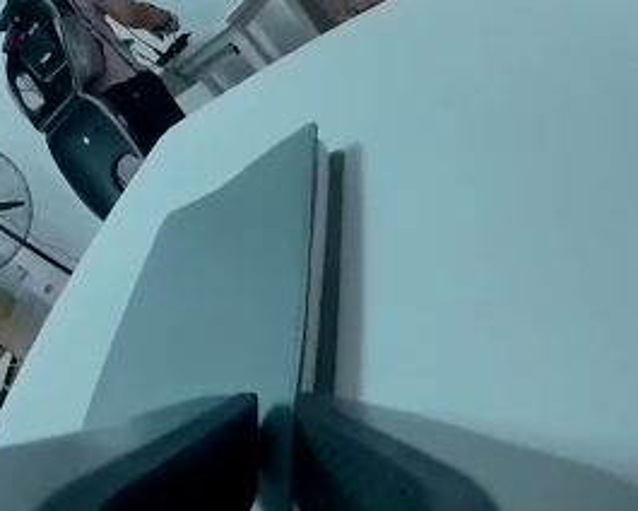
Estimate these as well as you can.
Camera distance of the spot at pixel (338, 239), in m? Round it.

Approximately 0.16 metres.

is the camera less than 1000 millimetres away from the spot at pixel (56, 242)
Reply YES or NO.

NO.

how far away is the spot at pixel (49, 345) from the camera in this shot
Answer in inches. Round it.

Approximately 13 inches.

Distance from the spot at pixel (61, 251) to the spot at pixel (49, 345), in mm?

Approximately 2521 millimetres.

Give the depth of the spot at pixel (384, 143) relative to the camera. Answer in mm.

Approximately 184 millimetres.

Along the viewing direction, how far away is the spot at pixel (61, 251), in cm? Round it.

Approximately 228 centimetres.

